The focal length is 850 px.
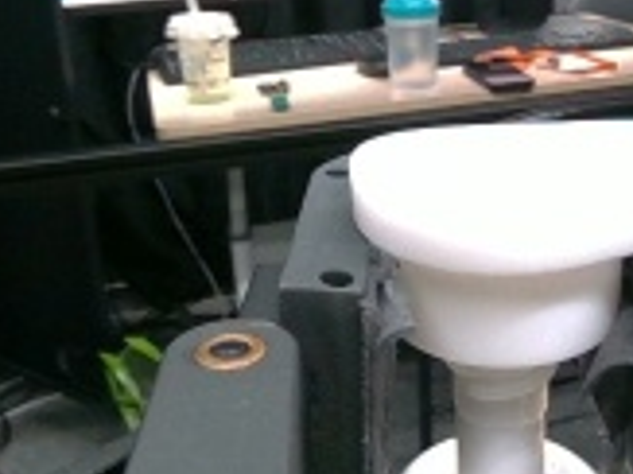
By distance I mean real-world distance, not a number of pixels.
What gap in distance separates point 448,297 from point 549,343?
1.2cm

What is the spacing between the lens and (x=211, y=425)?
65 mm

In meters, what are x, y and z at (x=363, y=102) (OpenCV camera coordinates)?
(0.071, -0.196, 1.220)

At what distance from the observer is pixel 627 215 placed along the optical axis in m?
0.080

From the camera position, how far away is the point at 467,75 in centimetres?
131.6

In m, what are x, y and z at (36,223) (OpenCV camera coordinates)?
(-0.523, -0.029, 1.671)

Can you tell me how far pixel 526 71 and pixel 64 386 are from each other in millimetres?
1125

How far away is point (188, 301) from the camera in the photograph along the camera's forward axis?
218.2 cm

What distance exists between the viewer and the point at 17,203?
5.515 feet

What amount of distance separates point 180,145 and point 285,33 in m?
0.835

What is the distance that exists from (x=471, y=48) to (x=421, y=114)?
403 mm

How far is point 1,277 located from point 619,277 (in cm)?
187.4

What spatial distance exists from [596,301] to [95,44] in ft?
5.986

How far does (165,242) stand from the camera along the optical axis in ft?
6.815

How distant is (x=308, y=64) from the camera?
1.457 m

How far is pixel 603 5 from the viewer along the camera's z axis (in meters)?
1.999

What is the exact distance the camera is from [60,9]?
1405mm

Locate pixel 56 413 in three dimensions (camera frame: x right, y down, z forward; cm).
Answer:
(-54.4, 37.2, 189.5)
